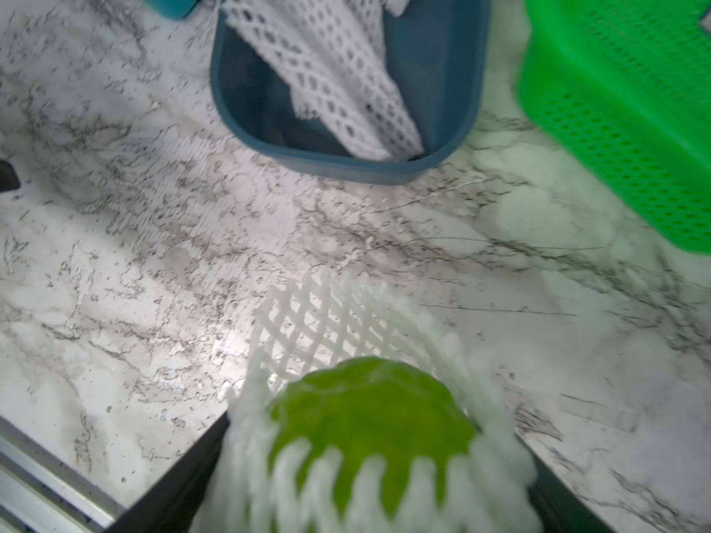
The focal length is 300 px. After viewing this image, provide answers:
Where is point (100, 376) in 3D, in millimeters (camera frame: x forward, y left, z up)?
(241, 200, -80)

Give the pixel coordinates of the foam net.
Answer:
[316,318]

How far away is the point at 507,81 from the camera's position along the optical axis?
0.780 feet

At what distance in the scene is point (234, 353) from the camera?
9.35 inches

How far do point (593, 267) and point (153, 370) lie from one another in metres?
0.351

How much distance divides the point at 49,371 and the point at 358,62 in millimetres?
323

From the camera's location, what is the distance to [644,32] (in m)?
0.232

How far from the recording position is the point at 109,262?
24.7 cm

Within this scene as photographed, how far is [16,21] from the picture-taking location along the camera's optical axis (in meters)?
0.264

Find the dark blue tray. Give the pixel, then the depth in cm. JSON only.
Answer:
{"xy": [441, 98], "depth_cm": 23.4}

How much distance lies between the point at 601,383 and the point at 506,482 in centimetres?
22.1

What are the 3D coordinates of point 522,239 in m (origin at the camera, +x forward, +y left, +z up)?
(0.232, -0.132, 0.020)

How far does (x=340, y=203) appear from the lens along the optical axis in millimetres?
241

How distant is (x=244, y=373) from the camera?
0.236 meters

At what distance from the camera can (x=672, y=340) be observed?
223mm

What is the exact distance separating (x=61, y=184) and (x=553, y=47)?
14.31 inches

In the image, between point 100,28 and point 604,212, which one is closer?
point 604,212

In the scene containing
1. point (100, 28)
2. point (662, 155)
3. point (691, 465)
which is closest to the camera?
point (662, 155)

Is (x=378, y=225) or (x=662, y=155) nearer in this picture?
(x=662, y=155)

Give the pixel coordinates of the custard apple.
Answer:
(371, 415)
